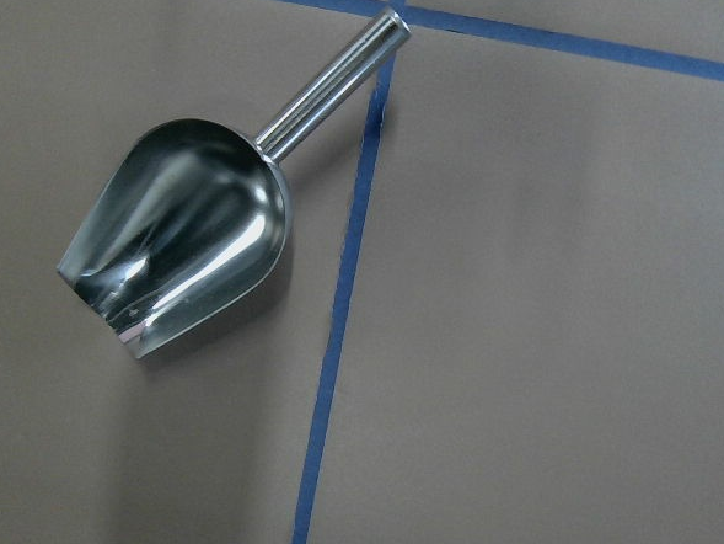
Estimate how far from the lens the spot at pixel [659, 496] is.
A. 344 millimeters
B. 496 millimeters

A

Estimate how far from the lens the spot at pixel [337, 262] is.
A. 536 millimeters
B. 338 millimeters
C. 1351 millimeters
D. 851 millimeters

B

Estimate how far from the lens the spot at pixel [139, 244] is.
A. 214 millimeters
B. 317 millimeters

B

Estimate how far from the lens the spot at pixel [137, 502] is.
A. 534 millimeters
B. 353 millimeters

B

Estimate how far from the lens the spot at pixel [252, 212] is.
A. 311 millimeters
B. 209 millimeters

A

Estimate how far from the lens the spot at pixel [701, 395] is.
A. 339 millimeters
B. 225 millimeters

A

